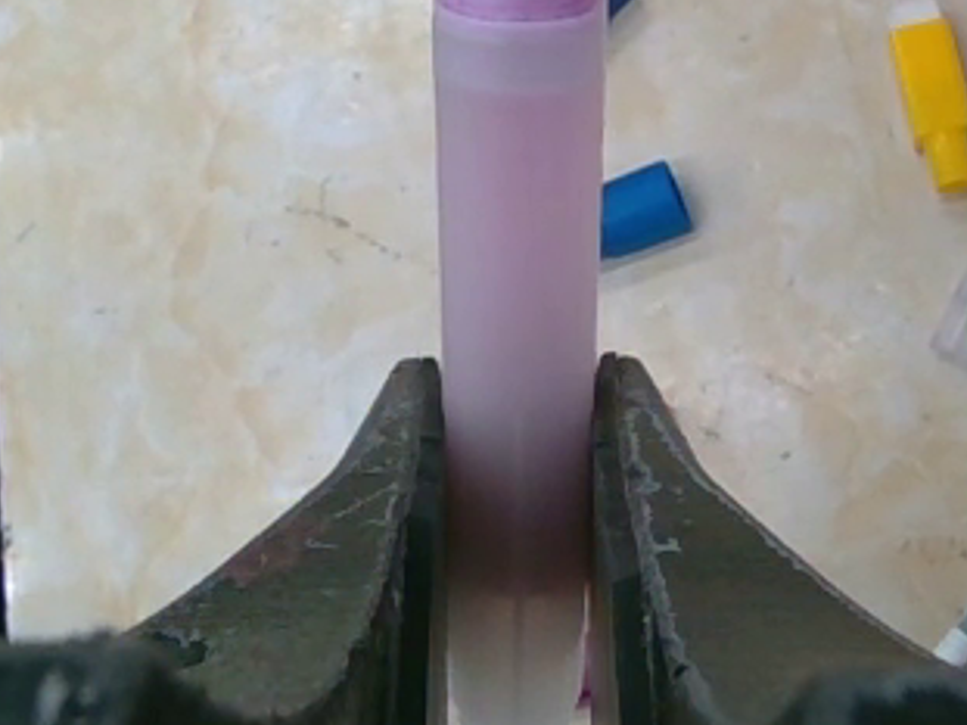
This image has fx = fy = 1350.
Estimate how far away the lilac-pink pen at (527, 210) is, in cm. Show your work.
Actual size ≈ 1.3 cm
Edges: (439, 210), (598, 210)
Size in pixels = 598 − 439 = 159 px
Depth = focal length × actual size / size in pixels = 1350 × 1.3 / 159 = 11.0 cm
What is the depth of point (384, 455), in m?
0.11
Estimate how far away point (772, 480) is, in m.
0.27
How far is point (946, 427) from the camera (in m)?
0.27
